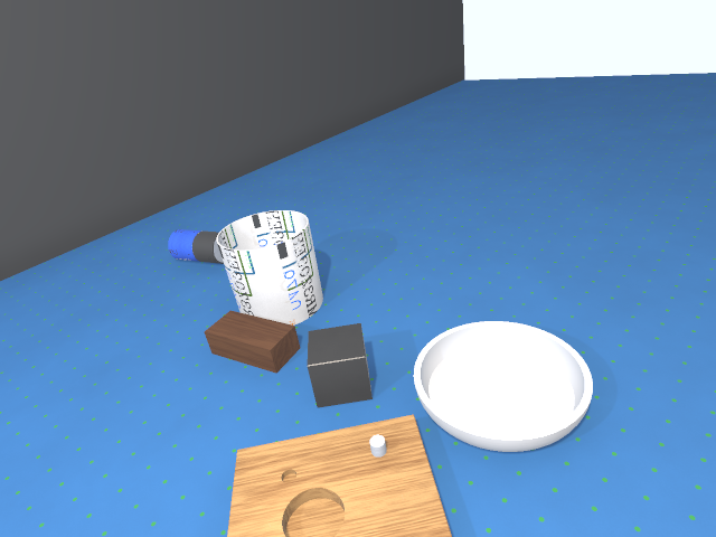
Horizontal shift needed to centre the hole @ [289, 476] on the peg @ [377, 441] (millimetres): 49 millimeters
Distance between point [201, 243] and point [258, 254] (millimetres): 165 millimeters
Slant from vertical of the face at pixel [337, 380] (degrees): 0 deg
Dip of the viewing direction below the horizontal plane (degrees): 29 deg
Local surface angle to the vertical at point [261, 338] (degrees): 90 deg
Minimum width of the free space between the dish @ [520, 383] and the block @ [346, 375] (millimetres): 27 millimeters
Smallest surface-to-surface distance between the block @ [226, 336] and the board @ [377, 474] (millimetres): 73 millimeters
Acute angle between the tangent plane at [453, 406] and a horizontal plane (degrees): 0 deg
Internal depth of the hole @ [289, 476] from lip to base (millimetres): 3 millimeters
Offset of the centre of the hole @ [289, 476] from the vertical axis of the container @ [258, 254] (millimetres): 188 millimeters
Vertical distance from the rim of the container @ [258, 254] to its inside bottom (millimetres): 71 millimeters
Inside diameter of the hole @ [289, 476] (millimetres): 8 millimeters
